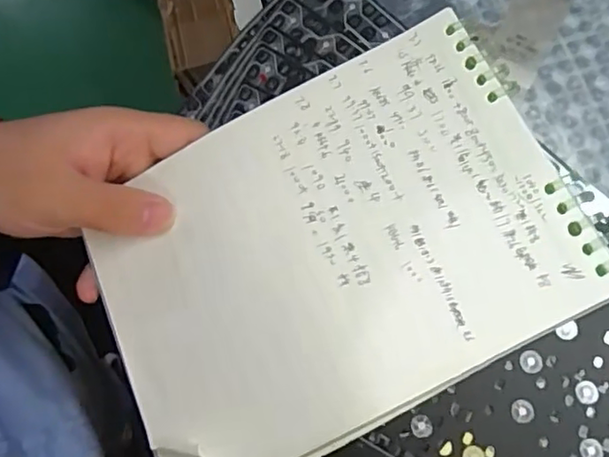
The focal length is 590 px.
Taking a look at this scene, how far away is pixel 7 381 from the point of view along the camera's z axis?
0.356 metres

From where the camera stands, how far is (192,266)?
0.274m

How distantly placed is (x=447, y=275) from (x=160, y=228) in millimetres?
131

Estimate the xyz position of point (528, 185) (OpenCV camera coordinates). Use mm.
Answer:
(96, -19, 246)

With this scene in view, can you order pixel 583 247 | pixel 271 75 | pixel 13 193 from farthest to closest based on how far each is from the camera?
pixel 271 75 > pixel 13 193 > pixel 583 247

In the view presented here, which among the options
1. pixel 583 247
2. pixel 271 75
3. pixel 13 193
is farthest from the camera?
pixel 271 75

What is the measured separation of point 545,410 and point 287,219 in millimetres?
131

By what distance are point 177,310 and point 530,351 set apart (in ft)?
0.504

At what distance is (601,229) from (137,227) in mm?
202

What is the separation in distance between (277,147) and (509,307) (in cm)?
12.2

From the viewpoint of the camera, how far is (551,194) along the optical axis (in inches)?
9.58

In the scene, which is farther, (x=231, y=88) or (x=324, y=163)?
(x=231, y=88)

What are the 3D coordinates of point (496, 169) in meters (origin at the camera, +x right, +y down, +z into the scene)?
(0.084, -0.026, 0.250)

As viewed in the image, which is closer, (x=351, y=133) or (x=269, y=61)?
(x=351, y=133)

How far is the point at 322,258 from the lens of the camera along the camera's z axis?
25.9cm

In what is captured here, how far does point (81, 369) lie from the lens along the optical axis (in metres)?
0.440

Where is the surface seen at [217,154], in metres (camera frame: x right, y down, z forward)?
(-0.041, -0.036, 0.276)

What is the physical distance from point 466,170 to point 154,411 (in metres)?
0.170

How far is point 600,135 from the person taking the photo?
270mm

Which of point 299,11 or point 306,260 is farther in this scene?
point 299,11

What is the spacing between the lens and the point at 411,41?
0.874 feet

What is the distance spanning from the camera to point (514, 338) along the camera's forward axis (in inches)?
9.53

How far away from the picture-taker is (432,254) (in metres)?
0.251
